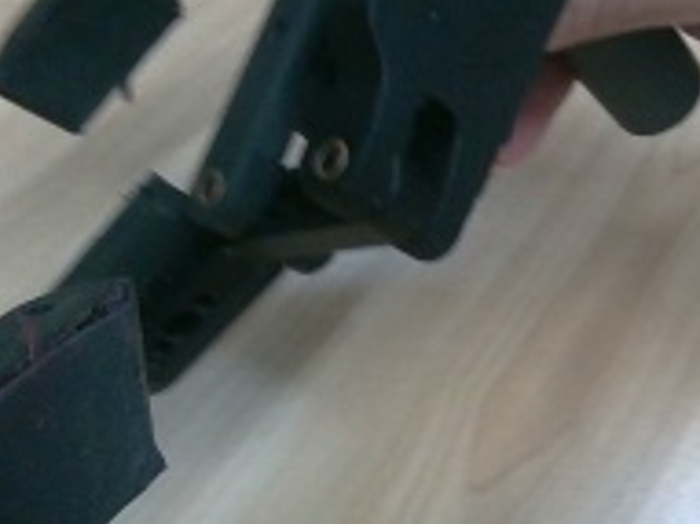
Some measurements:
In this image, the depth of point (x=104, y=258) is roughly 5in.
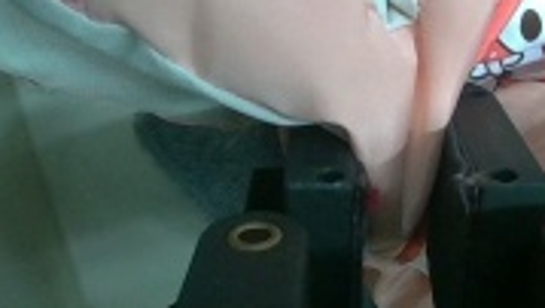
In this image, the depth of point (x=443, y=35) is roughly 3in.
